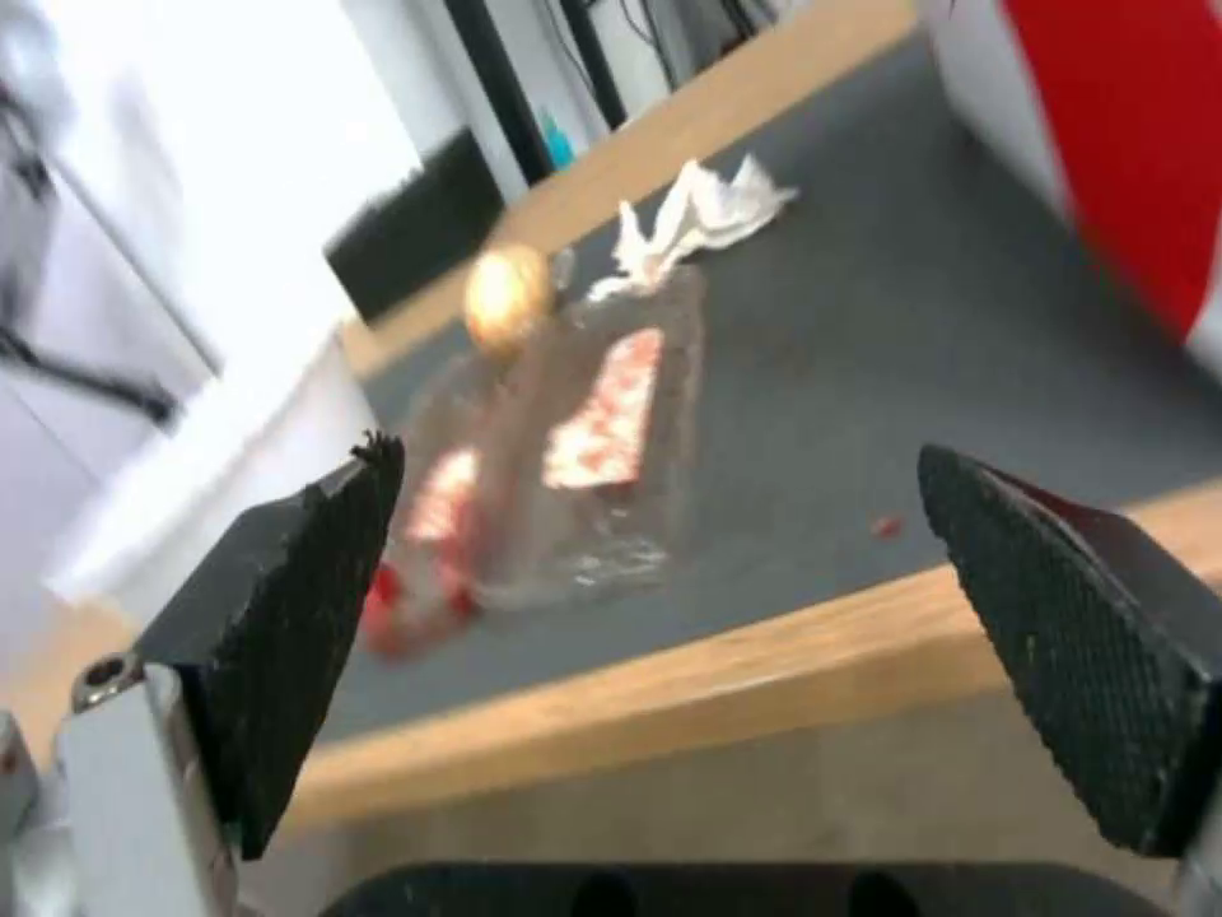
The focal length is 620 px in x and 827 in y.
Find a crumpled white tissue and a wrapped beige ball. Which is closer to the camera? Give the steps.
Crumpled white tissue: pixel (698, 218), depth ~ 42.3 cm
Wrapped beige ball: pixel (505, 296), depth ~ 47.6 cm
Compare the depths: 42.3 < 47.6
Answer: crumpled white tissue
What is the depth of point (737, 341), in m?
0.348
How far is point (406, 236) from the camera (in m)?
0.797
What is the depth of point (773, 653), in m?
0.224
